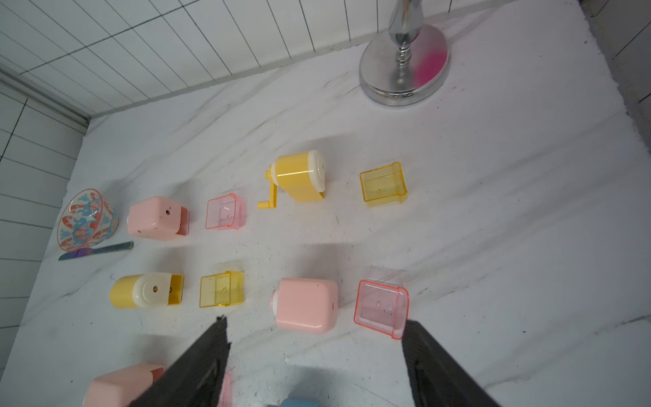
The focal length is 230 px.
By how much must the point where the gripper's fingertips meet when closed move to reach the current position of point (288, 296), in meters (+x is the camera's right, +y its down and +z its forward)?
(-0.034, 0.051, 0.174)

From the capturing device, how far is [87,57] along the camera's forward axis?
1.585 feet

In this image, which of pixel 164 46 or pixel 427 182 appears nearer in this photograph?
pixel 427 182

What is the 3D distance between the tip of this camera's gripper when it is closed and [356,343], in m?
0.248

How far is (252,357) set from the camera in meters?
0.337

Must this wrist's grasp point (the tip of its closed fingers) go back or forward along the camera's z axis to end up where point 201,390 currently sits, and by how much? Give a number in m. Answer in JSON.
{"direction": "back", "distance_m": 0.019}

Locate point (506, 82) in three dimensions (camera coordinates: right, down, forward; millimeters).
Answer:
(292, -174, 352)

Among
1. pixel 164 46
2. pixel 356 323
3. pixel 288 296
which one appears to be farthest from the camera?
pixel 164 46

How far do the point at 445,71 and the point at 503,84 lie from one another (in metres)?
0.085

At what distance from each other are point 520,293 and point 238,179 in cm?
45.6

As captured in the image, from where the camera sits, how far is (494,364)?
25.9 cm

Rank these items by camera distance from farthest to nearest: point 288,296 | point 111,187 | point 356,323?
point 111,187, point 356,323, point 288,296

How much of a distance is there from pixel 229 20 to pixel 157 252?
0.429m

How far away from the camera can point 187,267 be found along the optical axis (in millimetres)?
417

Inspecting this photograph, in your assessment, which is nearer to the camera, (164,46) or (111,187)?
(164,46)

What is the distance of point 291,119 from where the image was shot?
0.453 meters

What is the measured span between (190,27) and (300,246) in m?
0.429

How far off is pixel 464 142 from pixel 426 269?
0.188m

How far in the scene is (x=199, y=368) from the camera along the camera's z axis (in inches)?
2.86

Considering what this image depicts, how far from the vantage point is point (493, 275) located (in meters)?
0.284

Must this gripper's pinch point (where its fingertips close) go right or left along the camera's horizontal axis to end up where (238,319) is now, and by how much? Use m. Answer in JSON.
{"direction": "left", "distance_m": 0.126}

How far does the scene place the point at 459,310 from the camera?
28.3cm

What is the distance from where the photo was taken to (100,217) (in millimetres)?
449

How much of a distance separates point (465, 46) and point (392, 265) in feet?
1.213

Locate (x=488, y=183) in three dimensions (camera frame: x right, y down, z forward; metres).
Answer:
(0.239, -0.026, 0.317)

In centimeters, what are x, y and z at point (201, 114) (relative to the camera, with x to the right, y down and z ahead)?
(-27.2, -19.5, 53.5)

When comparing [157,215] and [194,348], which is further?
[157,215]
